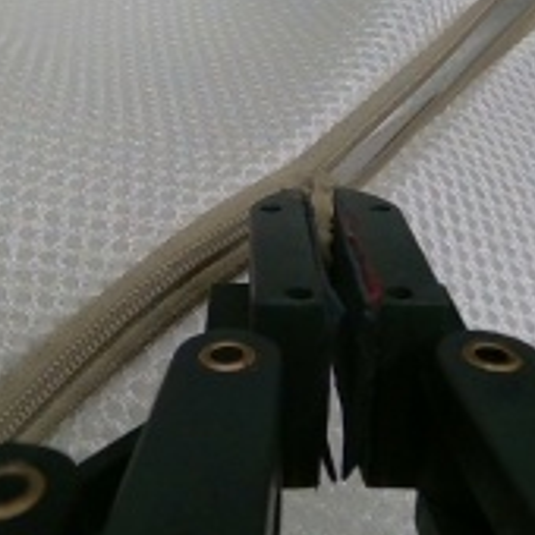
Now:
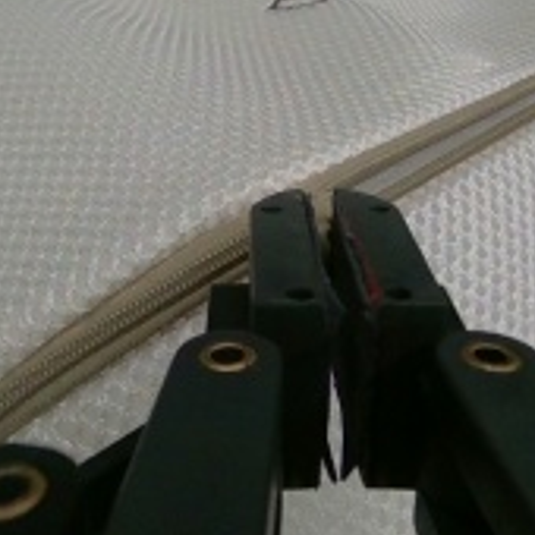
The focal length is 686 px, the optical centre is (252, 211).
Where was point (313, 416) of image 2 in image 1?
on the gripper
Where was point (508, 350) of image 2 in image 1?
on the gripper
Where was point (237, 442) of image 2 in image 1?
on the gripper
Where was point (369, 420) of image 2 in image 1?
on the gripper
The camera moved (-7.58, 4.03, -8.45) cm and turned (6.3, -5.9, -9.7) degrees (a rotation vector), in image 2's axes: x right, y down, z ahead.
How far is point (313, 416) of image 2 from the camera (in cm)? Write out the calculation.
In image 1: it moves with the camera, so can't triangulate
Depth by eye ≈ 8.1 cm
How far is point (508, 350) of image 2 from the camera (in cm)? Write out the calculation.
In image 1: it moves with the camera, so can't triangulate
Depth by eye ≈ 7.4 cm
